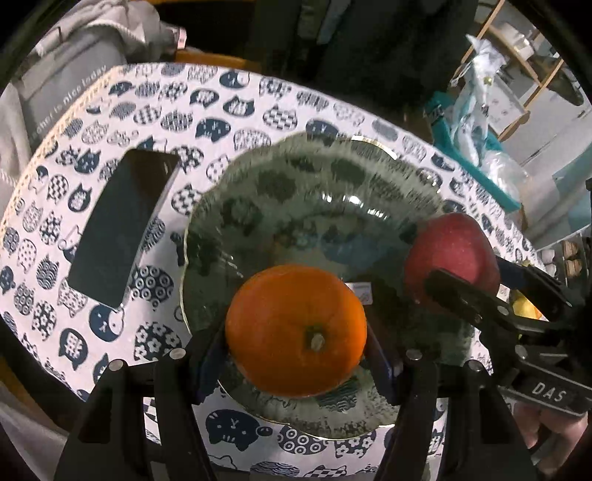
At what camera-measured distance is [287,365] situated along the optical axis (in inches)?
2.88

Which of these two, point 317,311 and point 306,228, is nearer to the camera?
point 317,311

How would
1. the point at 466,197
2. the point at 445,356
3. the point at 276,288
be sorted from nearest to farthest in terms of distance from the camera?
the point at 276,288 < the point at 445,356 < the point at 466,197

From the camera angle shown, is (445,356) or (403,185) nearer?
(445,356)

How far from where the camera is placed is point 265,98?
0.229m

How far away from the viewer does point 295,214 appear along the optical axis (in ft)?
0.691

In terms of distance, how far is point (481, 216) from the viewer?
0.265m

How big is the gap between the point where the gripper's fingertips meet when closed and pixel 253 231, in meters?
0.091

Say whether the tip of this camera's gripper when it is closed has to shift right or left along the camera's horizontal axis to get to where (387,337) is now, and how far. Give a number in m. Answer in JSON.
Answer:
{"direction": "right", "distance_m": 0.039}

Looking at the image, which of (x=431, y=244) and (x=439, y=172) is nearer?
(x=431, y=244)

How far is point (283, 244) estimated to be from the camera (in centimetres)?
20.0

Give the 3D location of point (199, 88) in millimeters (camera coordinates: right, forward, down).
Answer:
(-120, 217, -204)

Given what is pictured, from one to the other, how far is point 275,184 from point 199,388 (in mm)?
188

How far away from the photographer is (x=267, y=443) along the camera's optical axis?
0.400 ft

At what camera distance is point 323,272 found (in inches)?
3.82

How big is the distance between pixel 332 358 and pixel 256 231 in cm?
14.3

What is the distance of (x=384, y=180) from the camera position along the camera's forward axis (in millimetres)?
219

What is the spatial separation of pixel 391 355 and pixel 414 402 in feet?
0.080

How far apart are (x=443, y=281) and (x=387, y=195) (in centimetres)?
14.9

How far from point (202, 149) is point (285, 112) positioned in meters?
0.106

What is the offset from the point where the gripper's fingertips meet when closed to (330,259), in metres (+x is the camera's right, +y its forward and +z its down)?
(0.032, 0.071, -0.026)

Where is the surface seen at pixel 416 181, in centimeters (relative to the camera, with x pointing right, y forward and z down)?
(12.0, 19.4, -6.7)

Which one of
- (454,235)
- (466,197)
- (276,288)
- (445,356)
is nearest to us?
(276,288)

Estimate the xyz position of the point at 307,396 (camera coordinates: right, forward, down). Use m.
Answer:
(0.005, 0.076, 0.058)

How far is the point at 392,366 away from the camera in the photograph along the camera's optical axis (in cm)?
6.8

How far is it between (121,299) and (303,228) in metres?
0.172

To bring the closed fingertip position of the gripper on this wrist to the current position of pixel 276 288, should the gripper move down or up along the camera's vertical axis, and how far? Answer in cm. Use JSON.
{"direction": "up", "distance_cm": 2.0}
